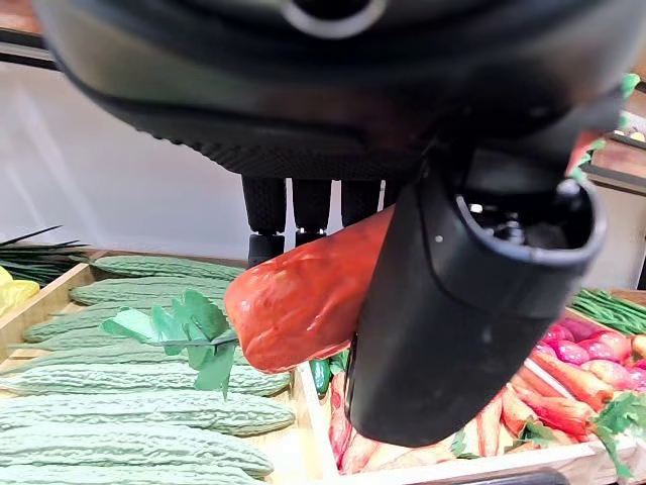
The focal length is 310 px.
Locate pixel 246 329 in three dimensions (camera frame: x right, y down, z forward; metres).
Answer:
(-0.027, 0.022, 0.090)

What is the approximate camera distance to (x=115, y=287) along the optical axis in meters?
0.524

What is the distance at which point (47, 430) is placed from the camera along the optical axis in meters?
0.264

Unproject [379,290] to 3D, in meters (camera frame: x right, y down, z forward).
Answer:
(0.010, 0.008, 0.072)

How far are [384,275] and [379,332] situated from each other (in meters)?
0.014

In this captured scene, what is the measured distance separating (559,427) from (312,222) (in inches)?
16.65

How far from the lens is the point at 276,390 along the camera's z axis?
37.0 cm

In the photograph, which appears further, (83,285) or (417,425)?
(83,285)

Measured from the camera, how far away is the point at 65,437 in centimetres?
25.9

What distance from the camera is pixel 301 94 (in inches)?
1.87

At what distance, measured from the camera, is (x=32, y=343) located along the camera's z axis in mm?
393

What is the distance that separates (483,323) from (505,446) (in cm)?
36.5

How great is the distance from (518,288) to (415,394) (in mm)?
37

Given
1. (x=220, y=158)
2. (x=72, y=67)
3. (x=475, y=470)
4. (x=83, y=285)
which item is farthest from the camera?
(x=83, y=285)

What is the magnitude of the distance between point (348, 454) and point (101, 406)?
0.240 metres

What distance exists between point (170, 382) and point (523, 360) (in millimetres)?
367

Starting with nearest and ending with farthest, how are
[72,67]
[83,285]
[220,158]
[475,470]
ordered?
[72,67] < [220,158] < [475,470] < [83,285]

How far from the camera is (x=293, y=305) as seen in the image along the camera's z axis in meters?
0.088

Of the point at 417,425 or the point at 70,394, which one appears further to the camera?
the point at 70,394

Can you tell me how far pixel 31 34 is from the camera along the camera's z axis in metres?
0.347

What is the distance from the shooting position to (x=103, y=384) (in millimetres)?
325

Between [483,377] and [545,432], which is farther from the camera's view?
[545,432]

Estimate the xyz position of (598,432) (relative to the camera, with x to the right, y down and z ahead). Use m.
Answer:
(0.293, 0.200, 0.339)
